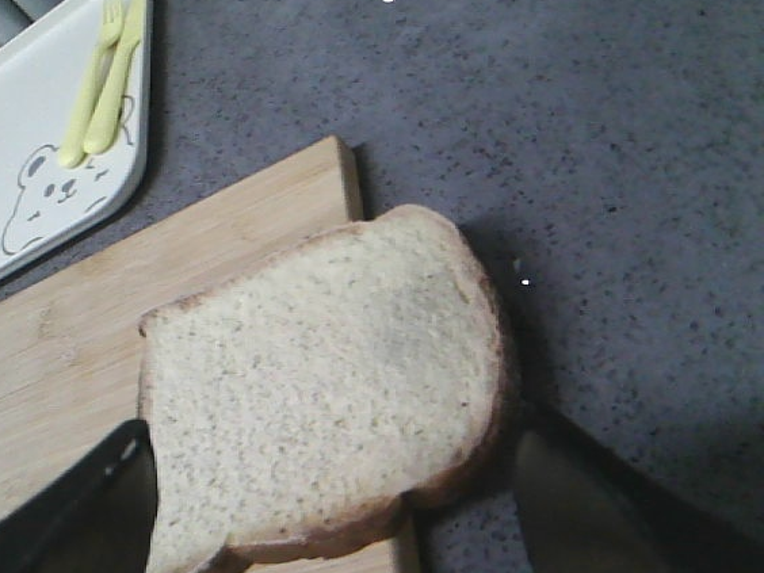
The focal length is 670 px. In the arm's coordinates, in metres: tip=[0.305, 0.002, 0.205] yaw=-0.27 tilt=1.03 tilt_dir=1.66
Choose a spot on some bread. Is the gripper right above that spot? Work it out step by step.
Bread: pixel (325, 389)
Going straight down, the gripper lands at: (524, 556)
Offset right in the image ≈ -0.044 m
Offset up in the image ≈ 0.048 m
Image right, in the arm's axes = (cos(yaw), sin(yaw)) = (cos(-0.27), sin(-0.27)) = (0.964, -0.267)
Image up, in the arm's axes = (-sin(yaw), cos(yaw)) = (0.267, 0.964)
Move = offset right × image right + offset up × image up = -0.044 × (0.964, -0.267) + 0.048 × (0.267, 0.964) = (-0.030, 0.058) m
Target = tip + move = (0.305, 0.002) + (-0.030, 0.058) = (0.275, 0.060) m
Distance to move = √((-0.030)² + 0.058²) = 0.065 m
Lined up (within 0.02 m)? 0.065 ≥ 0.02, so no
